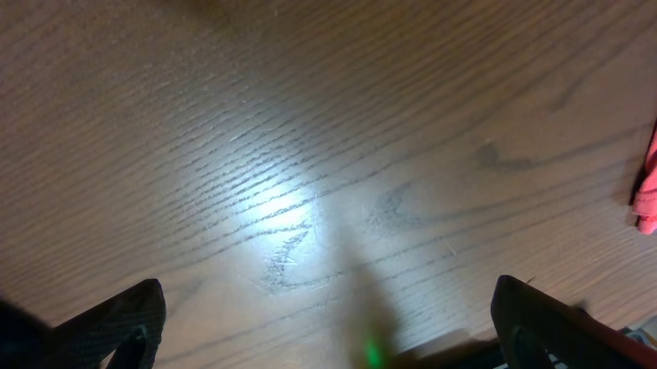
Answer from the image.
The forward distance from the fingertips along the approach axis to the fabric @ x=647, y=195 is 0.144 m.
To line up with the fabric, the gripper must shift right.
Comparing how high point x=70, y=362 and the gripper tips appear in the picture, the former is lower.
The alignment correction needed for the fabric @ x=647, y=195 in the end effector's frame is 0.232 m right and 0.036 m down.
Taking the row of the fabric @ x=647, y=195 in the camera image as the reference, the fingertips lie below it.
